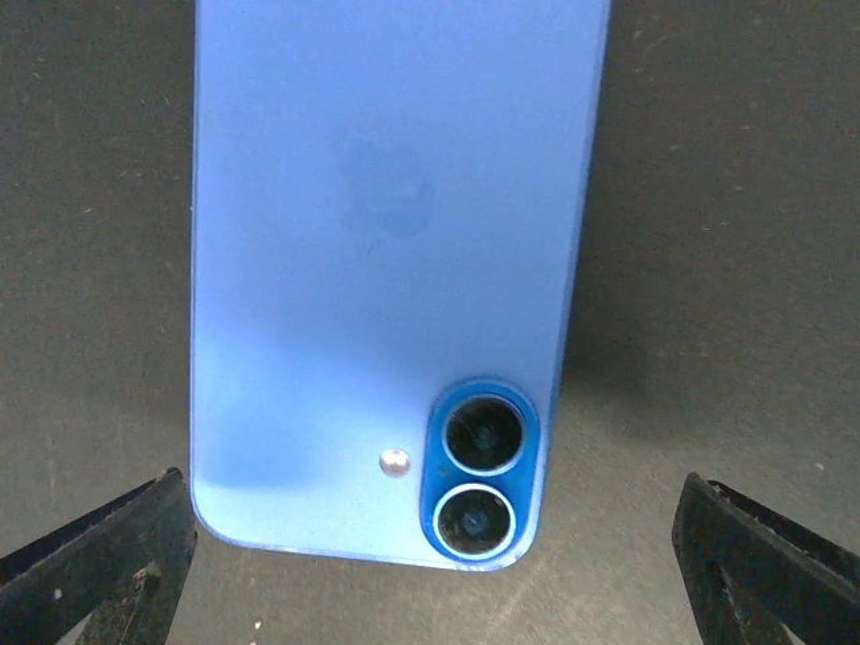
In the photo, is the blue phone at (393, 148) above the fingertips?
yes
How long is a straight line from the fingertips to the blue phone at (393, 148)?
0.065 meters
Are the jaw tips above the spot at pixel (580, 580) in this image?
yes
